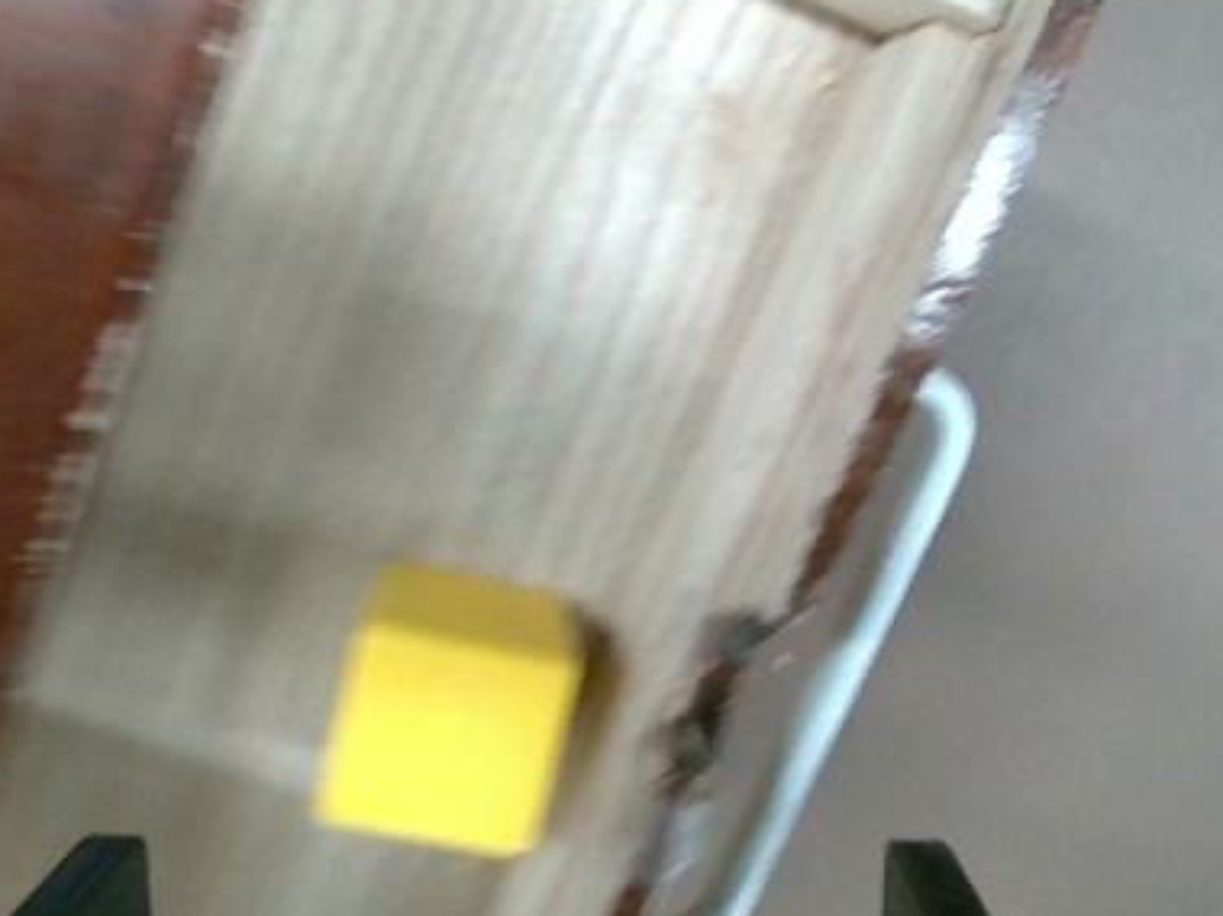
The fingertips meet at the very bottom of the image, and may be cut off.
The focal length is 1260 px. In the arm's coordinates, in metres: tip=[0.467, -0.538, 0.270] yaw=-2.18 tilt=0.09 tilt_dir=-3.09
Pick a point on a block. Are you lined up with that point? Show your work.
Block: pixel (453, 707)
Spot straight below the gripper: (520, 589)
Gap right in the image ~ -0.015 m
Gap up in the image ~ -0.020 m
Image right, in the arm's axes = (cos(yaw), sin(yaw)) = (cos(-2.18), sin(-2.18)) = (-0.572, -0.820)
Image up, in the arm's axes = (-sin(yaw), cos(yaw)) = (0.820, -0.572)
Move = gap right * image right + gap up * image up = -0.015 * (-0.572, -0.820) + (-0.020) * (0.820, -0.572) = (-0.008, 0.024) m
New position = tip + move = (0.467, -0.538) + (-0.008, 0.024) = (0.459, -0.514) m
Distance to move = sqrt((-0.008)**2 + 0.024**2) = 0.025 m
Lined up (within 0.02 m)? 0.025 >= 0.02, so no
